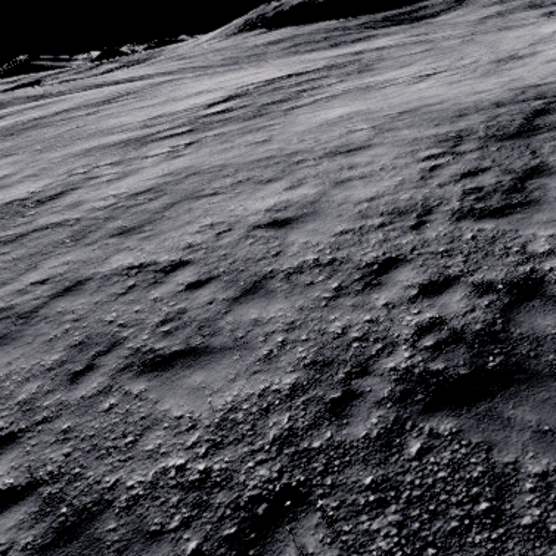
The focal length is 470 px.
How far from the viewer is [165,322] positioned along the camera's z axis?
779 centimetres

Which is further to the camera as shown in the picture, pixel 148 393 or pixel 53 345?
pixel 53 345

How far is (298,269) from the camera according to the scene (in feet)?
26.2

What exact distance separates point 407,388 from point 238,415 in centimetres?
202

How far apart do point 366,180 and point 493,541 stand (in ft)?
27.5

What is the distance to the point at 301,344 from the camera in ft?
20.7

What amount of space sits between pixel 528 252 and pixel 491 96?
987 centimetres

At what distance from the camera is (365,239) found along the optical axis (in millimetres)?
8234

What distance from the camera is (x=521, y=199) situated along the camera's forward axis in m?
7.96

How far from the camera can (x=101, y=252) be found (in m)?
11.2

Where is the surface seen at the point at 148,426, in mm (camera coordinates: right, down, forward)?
(-1556, 1845, 5873)

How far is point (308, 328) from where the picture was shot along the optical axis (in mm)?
6548

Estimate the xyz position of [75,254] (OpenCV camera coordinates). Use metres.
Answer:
(-4.41, -0.43, 11.52)

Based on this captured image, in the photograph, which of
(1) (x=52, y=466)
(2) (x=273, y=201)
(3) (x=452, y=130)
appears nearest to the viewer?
(1) (x=52, y=466)

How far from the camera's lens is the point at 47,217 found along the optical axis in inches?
588

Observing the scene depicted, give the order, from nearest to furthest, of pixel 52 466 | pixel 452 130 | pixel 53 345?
pixel 52 466
pixel 53 345
pixel 452 130

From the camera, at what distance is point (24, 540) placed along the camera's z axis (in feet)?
16.4

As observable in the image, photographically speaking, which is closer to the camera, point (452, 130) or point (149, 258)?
point (149, 258)

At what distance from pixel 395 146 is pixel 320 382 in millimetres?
8531

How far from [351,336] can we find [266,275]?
245cm

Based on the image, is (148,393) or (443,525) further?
(148,393)

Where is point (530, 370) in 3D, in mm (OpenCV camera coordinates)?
(2769, 1012, 4756)

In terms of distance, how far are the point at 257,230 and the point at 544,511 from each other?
24.3 feet
